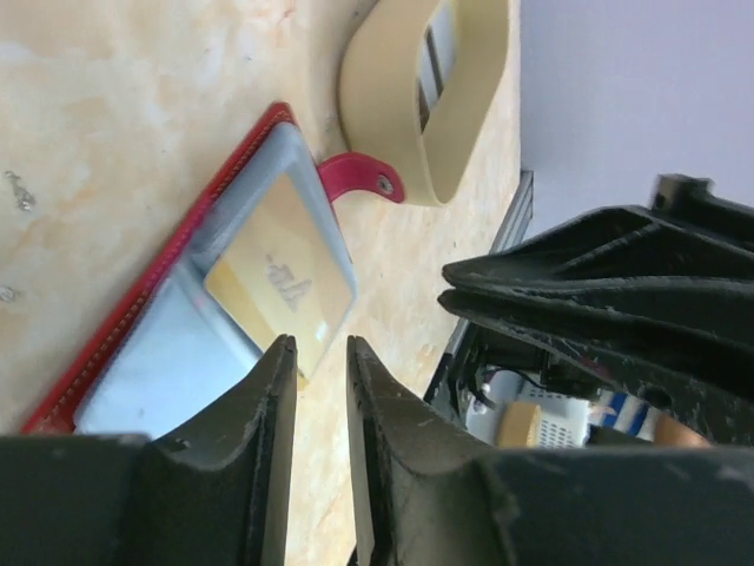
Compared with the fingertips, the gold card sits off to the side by 1.7 centimeters to the left.
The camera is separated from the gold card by 19.8 centimeters.
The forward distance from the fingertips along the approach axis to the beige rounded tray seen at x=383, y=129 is 12.9 centimeters.
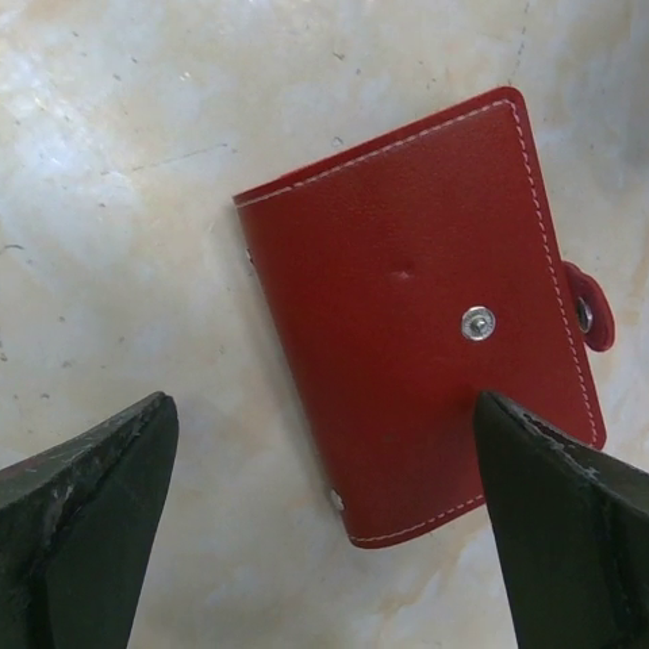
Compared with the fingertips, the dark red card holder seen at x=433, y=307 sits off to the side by 2.7 centimeters to the right.
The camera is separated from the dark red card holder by 14.5 centimeters.
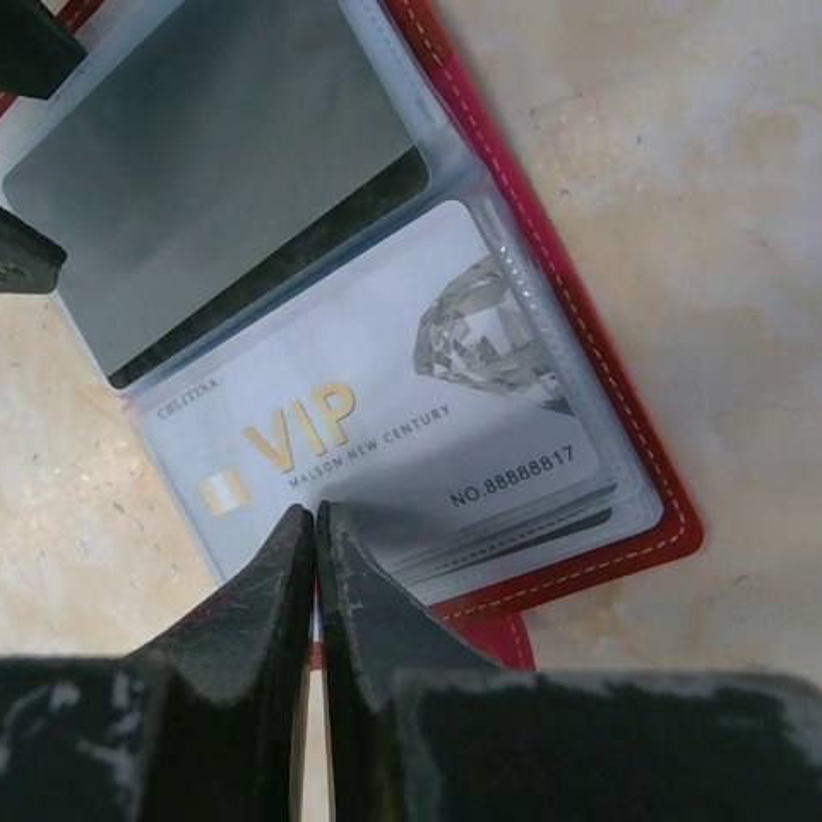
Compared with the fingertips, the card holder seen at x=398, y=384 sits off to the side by 1.5 centimeters to the right.
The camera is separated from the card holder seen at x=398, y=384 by 13.8 centimeters.
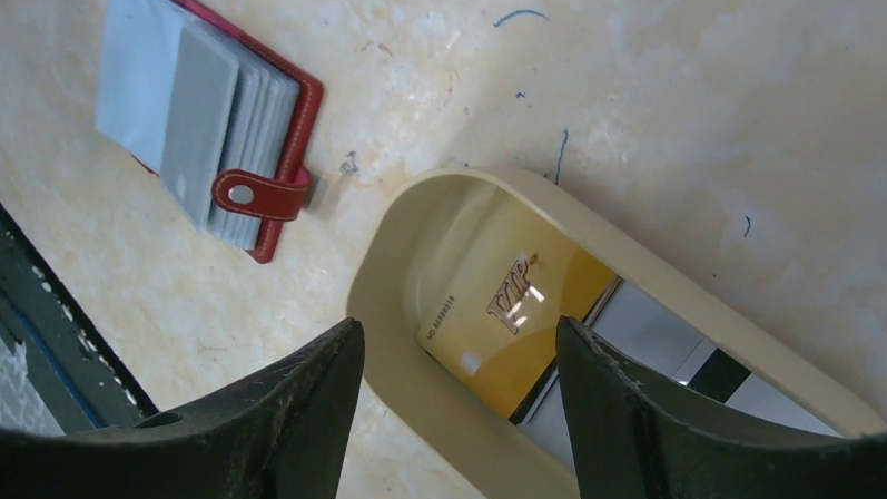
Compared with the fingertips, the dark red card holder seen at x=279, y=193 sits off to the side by 8.3 centimeters to the left.
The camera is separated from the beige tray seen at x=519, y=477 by 18.7 centimeters.
